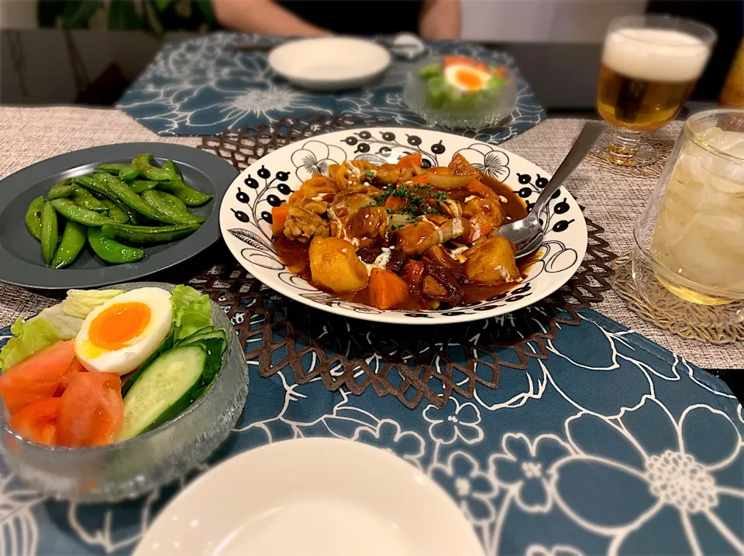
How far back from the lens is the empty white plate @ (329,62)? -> The distance between the lens and the empty white plate @ (329,62) is 90.3 centimeters.
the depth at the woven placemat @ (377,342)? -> The distance from the camera to the woven placemat @ (377,342) comes out to 47.7 centimeters.
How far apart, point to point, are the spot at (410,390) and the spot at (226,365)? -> Between the spot at (410,390) and the spot at (226,365), the distance is 12.7 centimeters.
